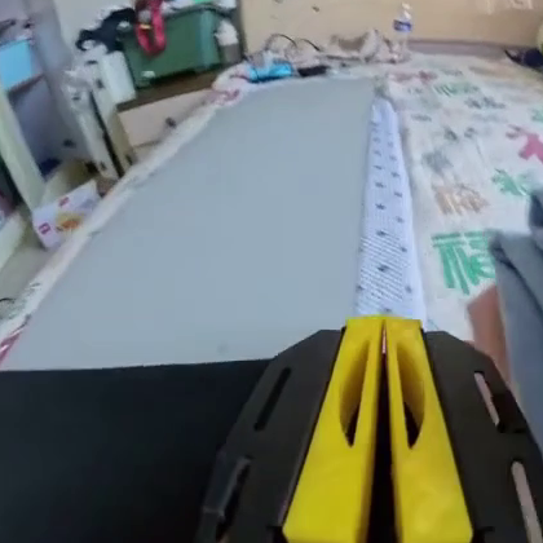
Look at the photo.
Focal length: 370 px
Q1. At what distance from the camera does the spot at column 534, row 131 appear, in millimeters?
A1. 746 millimeters

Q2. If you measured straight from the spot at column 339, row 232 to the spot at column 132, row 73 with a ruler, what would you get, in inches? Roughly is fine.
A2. 90 inches

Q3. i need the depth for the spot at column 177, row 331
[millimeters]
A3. 455 millimeters

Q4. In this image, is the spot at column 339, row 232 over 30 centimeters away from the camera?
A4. yes

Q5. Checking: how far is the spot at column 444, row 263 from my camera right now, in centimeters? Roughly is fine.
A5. 44 centimeters

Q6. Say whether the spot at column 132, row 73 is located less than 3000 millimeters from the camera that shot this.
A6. yes

